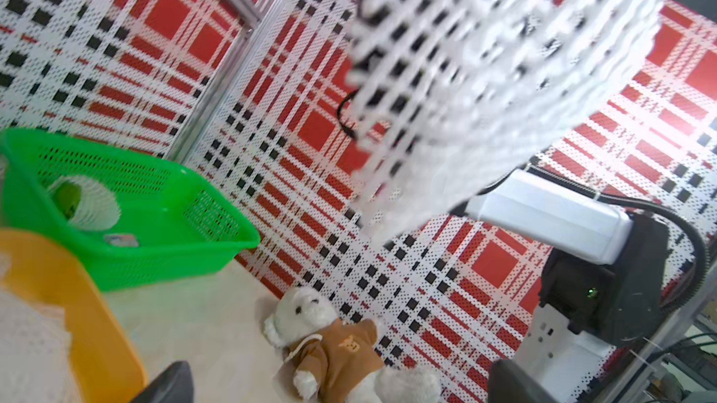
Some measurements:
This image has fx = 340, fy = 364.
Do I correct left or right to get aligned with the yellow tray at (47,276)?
For alignment with the yellow tray at (47,276), the direction of travel is left.
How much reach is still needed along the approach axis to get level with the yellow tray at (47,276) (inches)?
Counting only the direction the gripper points, the yellow tray at (47,276) is ahead of the jaw tips by 9 in.
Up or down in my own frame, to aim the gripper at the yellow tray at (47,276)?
In the gripper frame, pointing straight at the yellow tray at (47,276) requires the gripper to move down.
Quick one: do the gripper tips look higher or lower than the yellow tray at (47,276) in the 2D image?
In the 2D image, the gripper tips appear lower than the yellow tray at (47,276).
